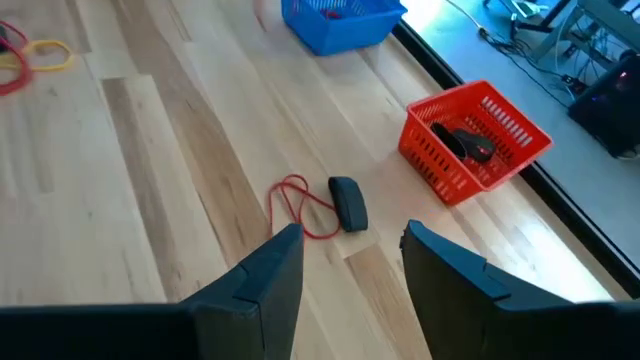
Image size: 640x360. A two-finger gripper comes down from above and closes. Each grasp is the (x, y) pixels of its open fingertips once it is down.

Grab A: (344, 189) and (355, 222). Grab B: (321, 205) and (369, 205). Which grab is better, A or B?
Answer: B

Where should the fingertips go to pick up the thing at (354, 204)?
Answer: [[324, 208], [367, 203]]

